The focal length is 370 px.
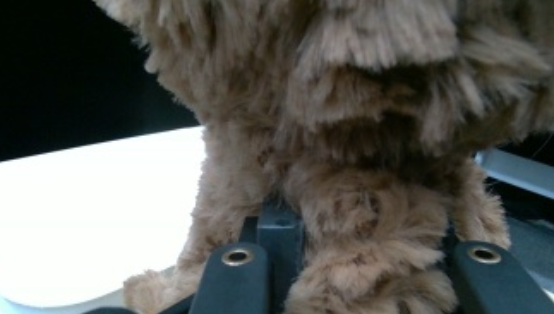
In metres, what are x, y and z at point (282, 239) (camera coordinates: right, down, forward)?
(0.001, 0.017, 0.076)

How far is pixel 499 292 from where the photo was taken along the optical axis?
5.7 cm

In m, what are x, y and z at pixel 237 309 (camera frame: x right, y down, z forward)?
(-0.006, 0.024, 0.058)

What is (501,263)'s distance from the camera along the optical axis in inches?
2.53

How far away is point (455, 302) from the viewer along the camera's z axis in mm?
64

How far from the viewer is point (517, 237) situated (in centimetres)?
177.8

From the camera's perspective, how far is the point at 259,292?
6.2 cm

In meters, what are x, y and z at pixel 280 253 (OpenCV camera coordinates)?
(0.001, 0.020, 0.077)

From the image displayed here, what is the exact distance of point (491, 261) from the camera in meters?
0.066

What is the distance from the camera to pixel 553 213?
6.104 ft

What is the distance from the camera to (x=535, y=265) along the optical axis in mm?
1585

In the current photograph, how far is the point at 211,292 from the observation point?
0.062 metres
